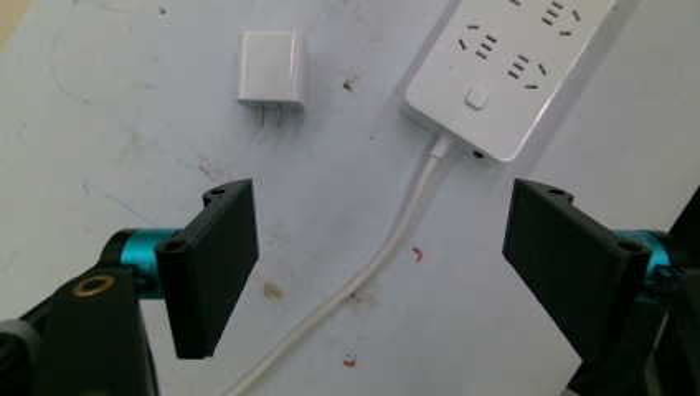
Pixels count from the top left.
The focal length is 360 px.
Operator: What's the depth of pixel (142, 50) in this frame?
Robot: roughly 28.4 centimeters
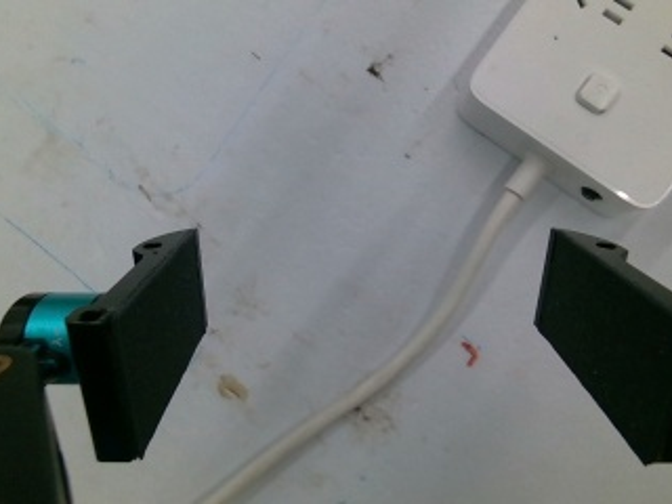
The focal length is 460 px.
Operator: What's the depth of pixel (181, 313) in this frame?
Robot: roughly 9.7 centimeters
